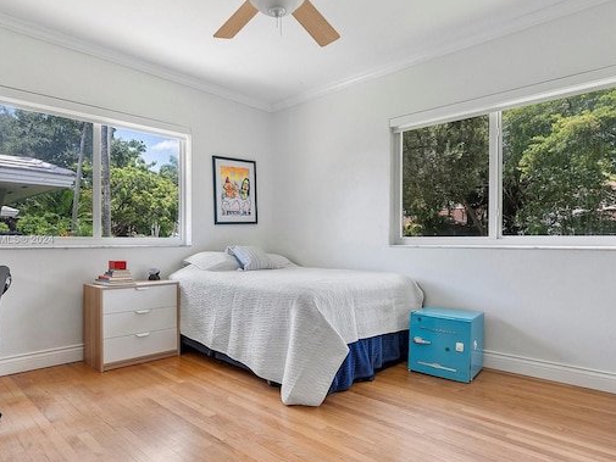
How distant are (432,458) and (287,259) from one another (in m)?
2.82

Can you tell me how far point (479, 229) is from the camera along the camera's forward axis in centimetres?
333

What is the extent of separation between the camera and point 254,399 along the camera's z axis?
2452mm

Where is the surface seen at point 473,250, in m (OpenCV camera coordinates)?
(1.27, 0.15, 3.21)

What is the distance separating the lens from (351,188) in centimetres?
402

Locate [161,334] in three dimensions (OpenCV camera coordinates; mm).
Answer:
(-1197, 847, 3257)

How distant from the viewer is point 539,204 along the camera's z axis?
3.06 meters

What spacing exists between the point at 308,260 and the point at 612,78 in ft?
9.39

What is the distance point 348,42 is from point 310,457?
295 cm

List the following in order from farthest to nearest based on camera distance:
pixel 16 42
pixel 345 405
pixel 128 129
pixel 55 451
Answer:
1. pixel 128 129
2. pixel 16 42
3. pixel 345 405
4. pixel 55 451

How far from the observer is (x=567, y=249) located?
2.81m

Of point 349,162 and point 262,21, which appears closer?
point 262,21

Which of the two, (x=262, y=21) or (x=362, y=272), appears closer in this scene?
(x=262, y=21)

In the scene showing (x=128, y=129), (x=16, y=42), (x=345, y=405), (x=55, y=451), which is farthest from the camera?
(x=128, y=129)

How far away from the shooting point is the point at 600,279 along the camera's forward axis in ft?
8.80

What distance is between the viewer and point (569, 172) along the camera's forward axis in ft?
9.66

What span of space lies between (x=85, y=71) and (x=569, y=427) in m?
4.06

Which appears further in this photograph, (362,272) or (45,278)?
(362,272)

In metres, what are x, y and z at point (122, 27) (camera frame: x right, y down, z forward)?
(-1.37, -1.50, 2.98)

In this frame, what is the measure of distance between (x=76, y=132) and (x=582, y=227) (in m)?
3.88

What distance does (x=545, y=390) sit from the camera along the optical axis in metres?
2.66

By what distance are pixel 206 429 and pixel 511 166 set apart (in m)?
2.80

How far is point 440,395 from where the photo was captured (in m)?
2.56
